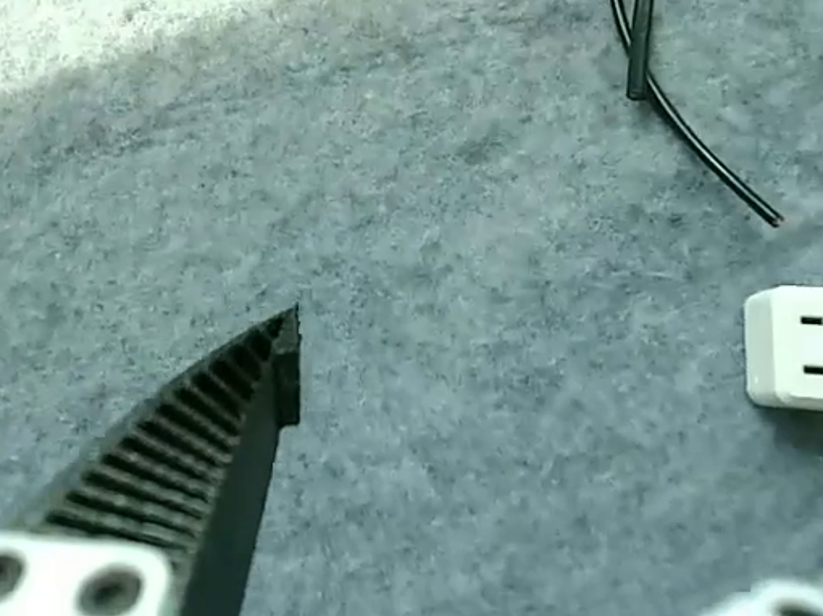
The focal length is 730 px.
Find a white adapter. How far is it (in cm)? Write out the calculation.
Pixel: (797, 326)
Edges: (798, 287), (798, 407)
Size in pixels = 407 - 287 = 120 px
Physical size ≈ 2.9 cm
Distance from the camera = focal length · physical size / size in pixels = 730 · 2.9 / 120 = 17.6 cm
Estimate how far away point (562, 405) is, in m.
0.199
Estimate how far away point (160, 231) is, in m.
0.229
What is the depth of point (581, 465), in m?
0.194
